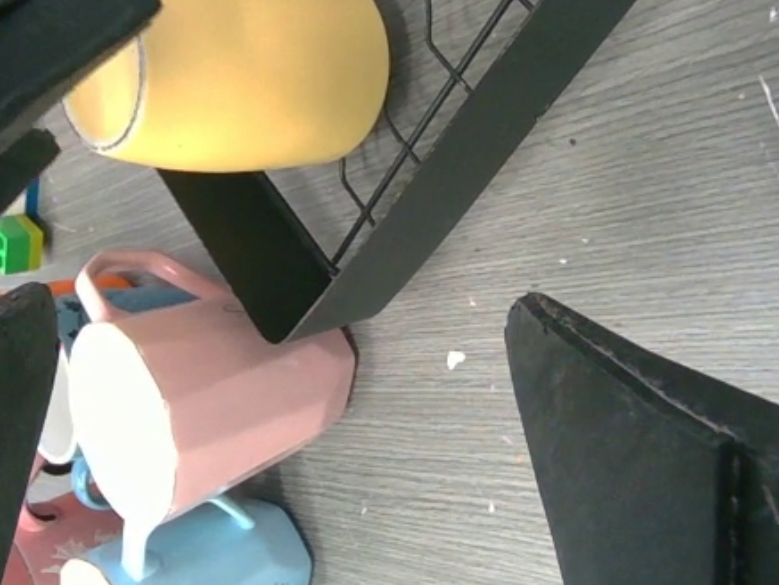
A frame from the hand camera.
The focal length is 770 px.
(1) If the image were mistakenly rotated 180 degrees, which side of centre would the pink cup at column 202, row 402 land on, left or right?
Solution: right
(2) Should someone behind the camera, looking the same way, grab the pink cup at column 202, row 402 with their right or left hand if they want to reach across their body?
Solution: right
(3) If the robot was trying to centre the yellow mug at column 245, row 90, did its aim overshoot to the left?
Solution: no
